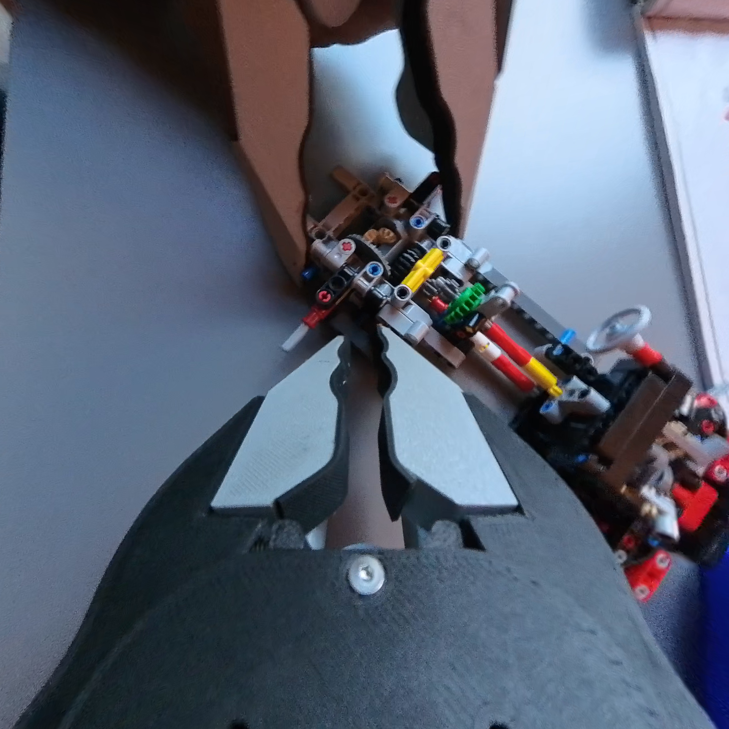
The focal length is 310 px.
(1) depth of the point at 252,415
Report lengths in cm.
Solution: Estimated at 8.7 centimeters.
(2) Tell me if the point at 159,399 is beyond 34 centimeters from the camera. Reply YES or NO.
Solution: NO
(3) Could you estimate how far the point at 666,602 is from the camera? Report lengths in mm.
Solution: About 155 millimeters from the camera.
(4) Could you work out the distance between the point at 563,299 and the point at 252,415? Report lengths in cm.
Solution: Around 17.4 centimeters.
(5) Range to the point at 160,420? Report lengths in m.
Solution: Around 0.145 meters.
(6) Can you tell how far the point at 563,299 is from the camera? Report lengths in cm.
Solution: About 17.1 centimeters.
